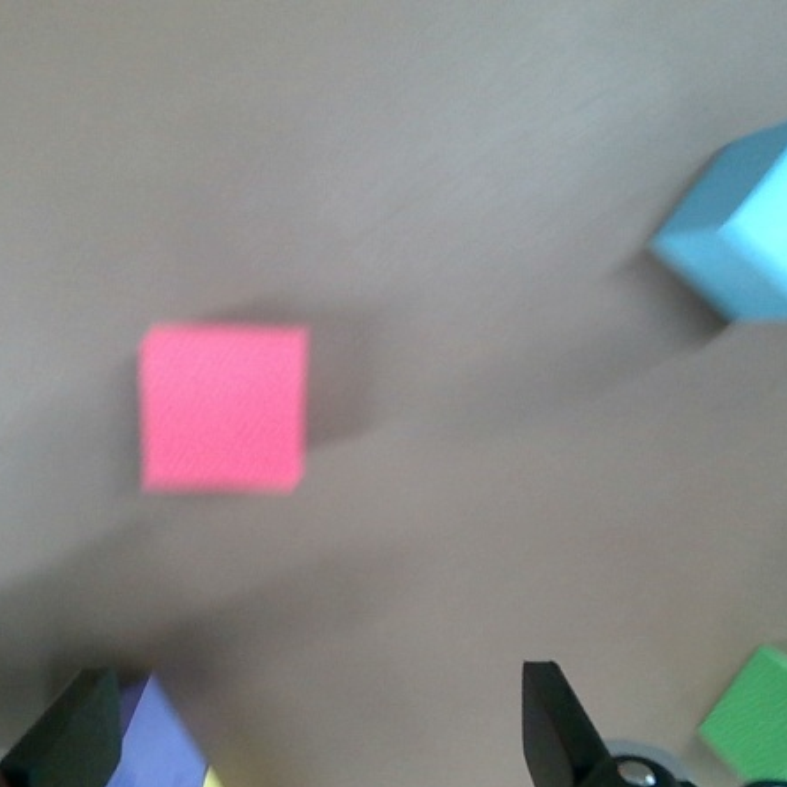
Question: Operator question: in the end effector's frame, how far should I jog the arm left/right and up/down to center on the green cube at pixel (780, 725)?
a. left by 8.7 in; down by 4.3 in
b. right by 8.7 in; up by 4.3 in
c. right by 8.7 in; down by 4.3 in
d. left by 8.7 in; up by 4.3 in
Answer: c

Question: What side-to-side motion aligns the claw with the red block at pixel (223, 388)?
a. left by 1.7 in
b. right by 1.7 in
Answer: a

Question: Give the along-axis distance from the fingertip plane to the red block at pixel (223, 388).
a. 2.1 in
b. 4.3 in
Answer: b

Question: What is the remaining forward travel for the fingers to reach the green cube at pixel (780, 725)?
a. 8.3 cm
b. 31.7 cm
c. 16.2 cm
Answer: c

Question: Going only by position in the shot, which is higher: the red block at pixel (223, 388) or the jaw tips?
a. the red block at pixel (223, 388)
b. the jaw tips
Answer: a

